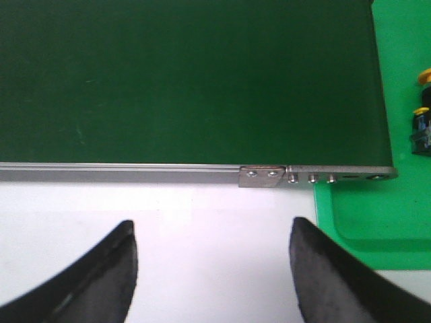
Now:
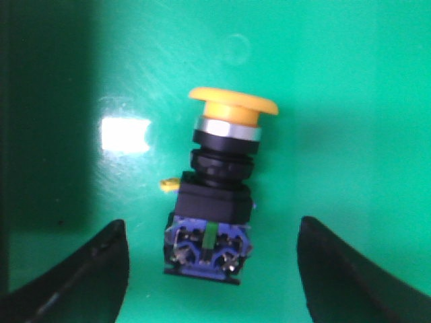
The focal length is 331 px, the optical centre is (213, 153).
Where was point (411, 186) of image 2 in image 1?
out of view
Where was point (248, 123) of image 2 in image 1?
out of view
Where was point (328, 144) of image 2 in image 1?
out of view
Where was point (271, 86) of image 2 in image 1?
out of view
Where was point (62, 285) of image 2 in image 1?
on the gripper
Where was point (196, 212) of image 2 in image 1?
out of view
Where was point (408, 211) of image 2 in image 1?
out of view
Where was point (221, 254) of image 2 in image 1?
out of view
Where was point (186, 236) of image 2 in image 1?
out of view
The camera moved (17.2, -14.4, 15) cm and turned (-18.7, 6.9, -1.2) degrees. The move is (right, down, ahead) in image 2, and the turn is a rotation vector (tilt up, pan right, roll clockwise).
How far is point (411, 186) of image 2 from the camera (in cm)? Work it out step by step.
Match in image 1: out of view, so can't triangulate
Depth by eye ≈ 18.0 cm
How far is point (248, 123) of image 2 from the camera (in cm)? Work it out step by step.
Match in image 1: out of view, so can't triangulate
Depth by eye ≈ 13.7 cm
